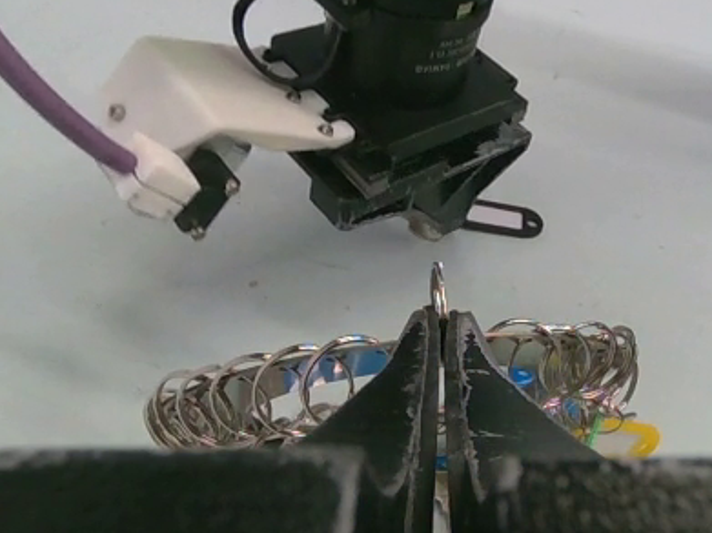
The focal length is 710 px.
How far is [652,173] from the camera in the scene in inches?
16.24

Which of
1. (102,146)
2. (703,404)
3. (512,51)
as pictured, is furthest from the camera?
(512,51)

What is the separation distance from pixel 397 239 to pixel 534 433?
292 millimetres

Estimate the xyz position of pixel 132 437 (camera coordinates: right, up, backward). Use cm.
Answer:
(-8.5, -6.6, -29.1)

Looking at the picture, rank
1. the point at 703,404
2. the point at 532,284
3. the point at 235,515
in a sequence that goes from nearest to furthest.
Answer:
the point at 235,515
the point at 703,404
the point at 532,284

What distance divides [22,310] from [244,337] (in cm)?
9.8

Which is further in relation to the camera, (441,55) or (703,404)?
(703,404)

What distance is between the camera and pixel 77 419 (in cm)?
29.6

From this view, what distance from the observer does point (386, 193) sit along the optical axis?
262mm

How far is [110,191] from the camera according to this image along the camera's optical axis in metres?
0.39

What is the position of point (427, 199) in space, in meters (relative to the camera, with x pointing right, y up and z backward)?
(0.033, 0.031, -0.323)

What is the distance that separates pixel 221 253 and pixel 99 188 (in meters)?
0.08

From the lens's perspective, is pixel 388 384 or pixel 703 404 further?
pixel 703 404

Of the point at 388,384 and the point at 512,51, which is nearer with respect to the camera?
the point at 388,384

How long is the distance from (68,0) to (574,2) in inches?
15.33

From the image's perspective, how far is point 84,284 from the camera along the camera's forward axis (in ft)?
1.14

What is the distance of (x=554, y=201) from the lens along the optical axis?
39.3 centimetres

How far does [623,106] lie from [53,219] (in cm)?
35.3

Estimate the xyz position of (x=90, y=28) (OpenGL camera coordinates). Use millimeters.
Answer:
(-181, 164, -507)

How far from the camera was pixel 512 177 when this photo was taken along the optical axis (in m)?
0.41

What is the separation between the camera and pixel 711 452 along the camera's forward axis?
283 mm

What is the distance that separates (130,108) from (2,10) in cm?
35.9

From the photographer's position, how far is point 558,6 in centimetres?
55.7
